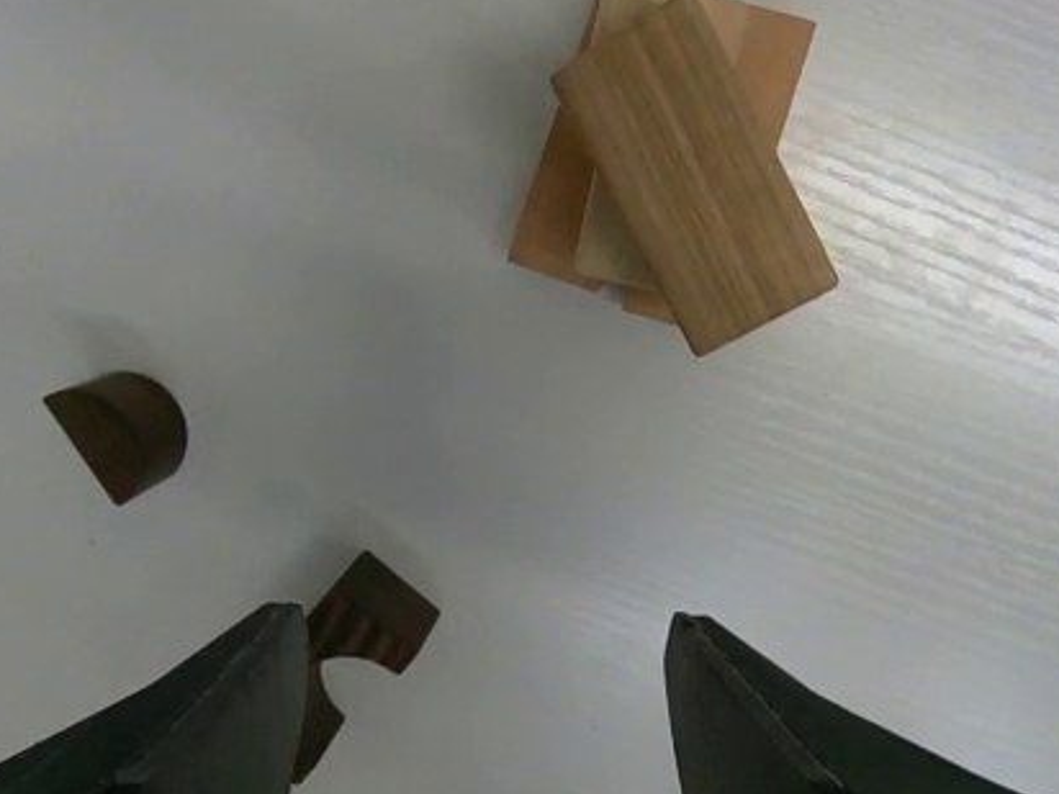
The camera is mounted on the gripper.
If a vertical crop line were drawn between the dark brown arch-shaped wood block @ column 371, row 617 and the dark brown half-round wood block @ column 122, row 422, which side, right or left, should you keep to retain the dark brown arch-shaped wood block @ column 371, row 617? Right
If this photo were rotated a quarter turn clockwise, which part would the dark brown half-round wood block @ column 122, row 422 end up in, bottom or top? Top
